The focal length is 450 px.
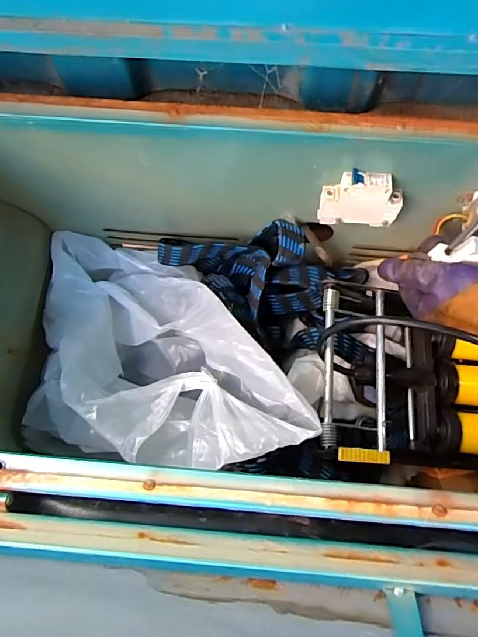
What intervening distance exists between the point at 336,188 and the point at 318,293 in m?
0.133

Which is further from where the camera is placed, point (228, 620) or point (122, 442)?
point (122, 442)

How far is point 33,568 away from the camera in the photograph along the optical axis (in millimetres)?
261

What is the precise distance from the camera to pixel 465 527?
0.262m

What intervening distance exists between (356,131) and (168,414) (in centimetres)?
30.5

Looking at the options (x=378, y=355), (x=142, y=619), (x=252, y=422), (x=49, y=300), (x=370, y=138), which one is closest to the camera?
(x=142, y=619)

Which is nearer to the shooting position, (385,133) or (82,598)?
(82,598)

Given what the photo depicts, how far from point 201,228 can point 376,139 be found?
242 mm

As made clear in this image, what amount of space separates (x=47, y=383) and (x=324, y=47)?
429mm

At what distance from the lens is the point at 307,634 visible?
23.7 cm

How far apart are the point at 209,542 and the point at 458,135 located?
34.5 centimetres

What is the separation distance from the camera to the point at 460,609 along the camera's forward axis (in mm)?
251

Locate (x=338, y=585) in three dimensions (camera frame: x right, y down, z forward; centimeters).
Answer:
(5.6, 15.0, 25.2)

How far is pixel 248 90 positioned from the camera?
411 millimetres

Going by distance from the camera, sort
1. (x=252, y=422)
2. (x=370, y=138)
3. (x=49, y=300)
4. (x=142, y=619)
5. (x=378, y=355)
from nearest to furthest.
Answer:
(x=142, y=619)
(x=370, y=138)
(x=252, y=422)
(x=378, y=355)
(x=49, y=300)

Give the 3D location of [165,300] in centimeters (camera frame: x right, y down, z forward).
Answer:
(-8.9, -2.2, 54.0)

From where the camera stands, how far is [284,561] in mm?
252

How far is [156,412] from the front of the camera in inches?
17.54

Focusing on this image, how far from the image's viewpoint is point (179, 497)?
26.6cm

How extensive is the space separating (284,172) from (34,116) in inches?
8.71

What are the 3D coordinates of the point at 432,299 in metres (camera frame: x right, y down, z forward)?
(0.177, -0.017, 0.412)

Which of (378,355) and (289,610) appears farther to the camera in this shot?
(378,355)

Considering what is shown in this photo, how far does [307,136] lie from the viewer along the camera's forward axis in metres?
0.358
